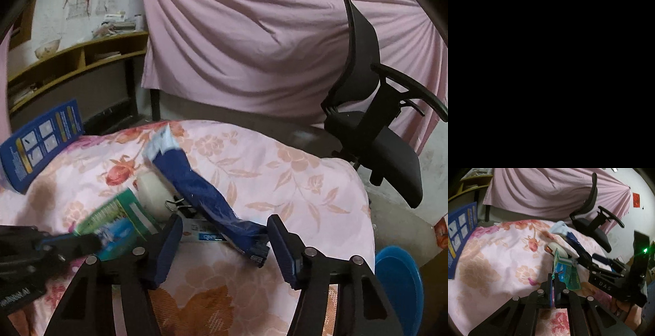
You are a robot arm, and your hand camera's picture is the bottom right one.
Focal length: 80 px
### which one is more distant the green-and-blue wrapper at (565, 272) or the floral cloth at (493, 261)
The green-and-blue wrapper

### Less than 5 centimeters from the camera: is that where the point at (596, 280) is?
No

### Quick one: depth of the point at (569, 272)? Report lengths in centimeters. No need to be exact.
15 centimeters

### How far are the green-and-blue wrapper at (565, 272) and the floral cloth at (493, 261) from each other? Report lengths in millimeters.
128 millimeters

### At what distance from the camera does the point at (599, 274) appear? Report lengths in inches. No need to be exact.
4 inches

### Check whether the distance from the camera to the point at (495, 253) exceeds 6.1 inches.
No

